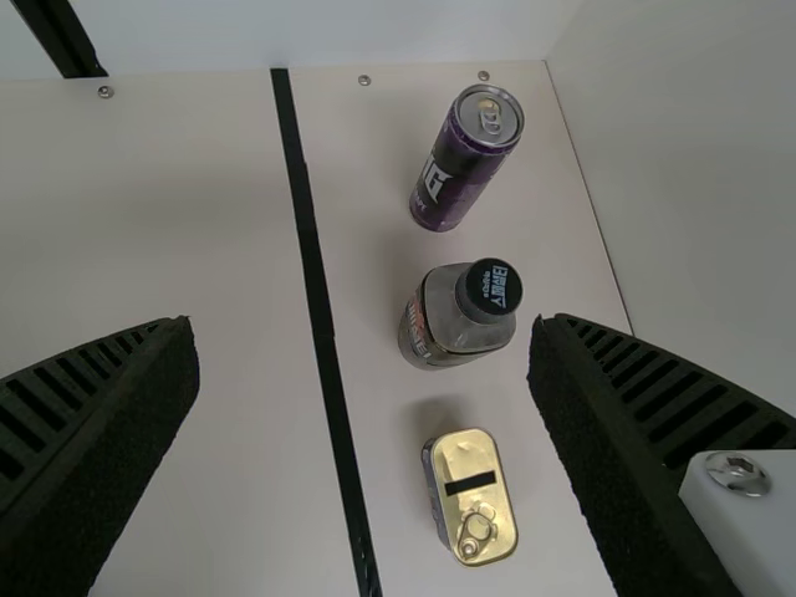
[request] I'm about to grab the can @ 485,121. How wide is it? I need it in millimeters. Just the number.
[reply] 53
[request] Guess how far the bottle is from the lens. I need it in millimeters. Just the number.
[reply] 326
